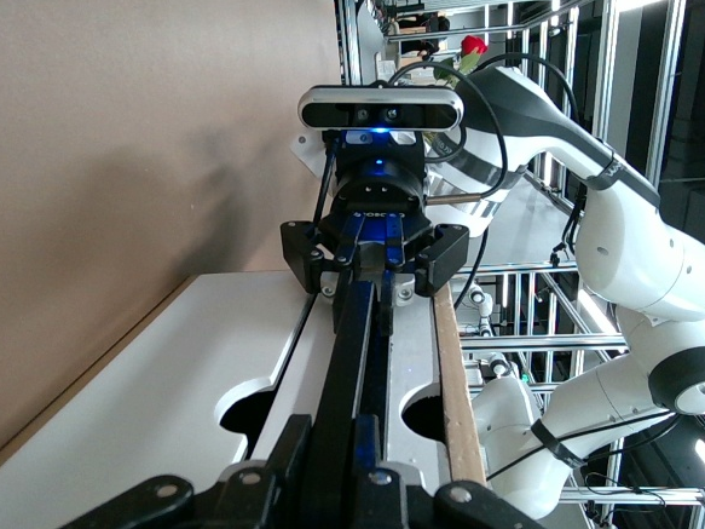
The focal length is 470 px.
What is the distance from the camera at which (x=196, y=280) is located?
376 mm

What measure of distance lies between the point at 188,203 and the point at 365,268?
0.625 feet

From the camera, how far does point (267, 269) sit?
0.595 meters

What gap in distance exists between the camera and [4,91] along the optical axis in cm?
22.1

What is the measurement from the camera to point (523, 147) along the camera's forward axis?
0.442 metres

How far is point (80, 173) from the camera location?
26.9 cm

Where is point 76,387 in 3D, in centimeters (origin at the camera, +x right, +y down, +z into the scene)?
(-14.8, 6.6, 25.1)

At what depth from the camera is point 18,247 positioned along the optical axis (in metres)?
0.225

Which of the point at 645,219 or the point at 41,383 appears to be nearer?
the point at 41,383

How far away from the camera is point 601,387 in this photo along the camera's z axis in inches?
26.43

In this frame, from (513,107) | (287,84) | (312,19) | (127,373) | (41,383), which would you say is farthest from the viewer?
(312,19)

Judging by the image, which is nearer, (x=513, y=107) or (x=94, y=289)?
(x=94, y=289)

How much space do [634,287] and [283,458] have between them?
0.489m

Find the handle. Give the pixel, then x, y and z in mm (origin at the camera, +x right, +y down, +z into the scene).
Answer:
(353, 344), at (1, 32, 186)

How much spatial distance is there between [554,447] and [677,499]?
54.62 inches

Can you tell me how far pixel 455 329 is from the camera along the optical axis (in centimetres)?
26.5

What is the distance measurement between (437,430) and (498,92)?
1.128 feet

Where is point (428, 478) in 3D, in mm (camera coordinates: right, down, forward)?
(28, 78, 170)
